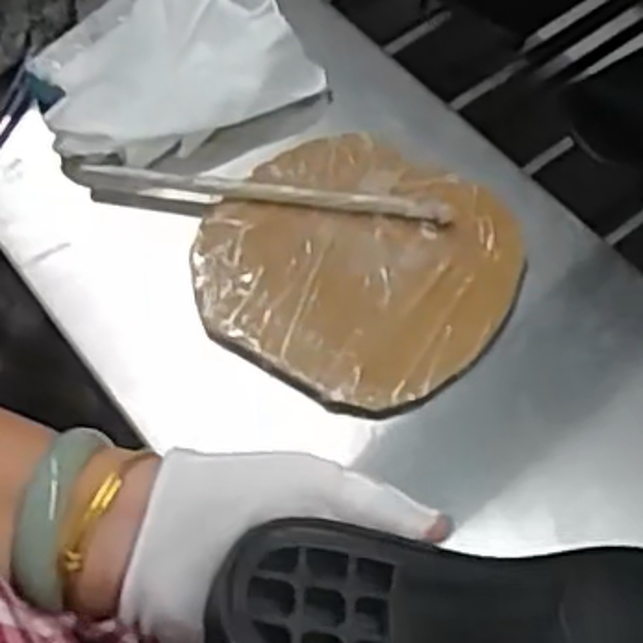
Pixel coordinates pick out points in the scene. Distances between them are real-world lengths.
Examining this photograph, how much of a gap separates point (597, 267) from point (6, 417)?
0.938ft

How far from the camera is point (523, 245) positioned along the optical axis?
0.527m

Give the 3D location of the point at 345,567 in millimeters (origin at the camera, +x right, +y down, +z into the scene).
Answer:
(9, 88, 386)

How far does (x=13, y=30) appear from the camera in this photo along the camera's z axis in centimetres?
63.9

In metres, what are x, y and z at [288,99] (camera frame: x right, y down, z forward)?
(-0.018, -0.121, 0.587)

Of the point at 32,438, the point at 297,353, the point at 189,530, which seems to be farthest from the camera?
the point at 297,353

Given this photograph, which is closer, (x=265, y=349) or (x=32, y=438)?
(x=32, y=438)

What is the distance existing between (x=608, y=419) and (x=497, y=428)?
0.051 meters

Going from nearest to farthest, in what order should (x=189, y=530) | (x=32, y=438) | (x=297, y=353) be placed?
(x=189, y=530) → (x=32, y=438) → (x=297, y=353)

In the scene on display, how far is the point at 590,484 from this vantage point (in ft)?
1.601

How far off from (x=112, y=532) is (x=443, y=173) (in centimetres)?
26.6

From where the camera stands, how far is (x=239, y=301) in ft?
1.733

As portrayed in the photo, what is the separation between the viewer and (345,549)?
389 millimetres

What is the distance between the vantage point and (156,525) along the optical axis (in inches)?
15.55

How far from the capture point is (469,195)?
21.62 inches

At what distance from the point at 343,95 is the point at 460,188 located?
4.01 inches

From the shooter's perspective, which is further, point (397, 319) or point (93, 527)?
point (397, 319)

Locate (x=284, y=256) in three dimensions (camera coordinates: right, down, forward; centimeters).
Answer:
(-1.9, -3.3, 54.6)

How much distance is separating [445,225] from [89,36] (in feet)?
0.774

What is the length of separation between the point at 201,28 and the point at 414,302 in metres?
0.204

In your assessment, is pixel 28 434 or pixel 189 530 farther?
pixel 28 434

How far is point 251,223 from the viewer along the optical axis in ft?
1.830

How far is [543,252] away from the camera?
0.528 m
